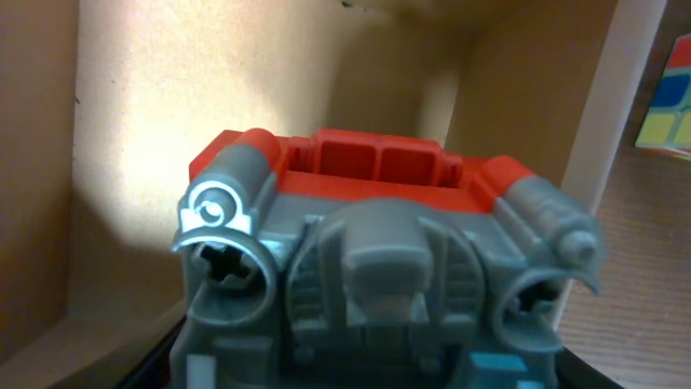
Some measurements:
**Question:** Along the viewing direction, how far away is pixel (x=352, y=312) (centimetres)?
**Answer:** 6.2

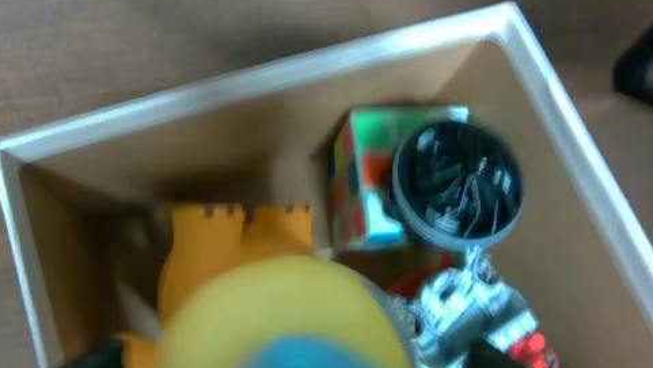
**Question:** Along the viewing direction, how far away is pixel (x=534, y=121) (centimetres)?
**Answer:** 16.9

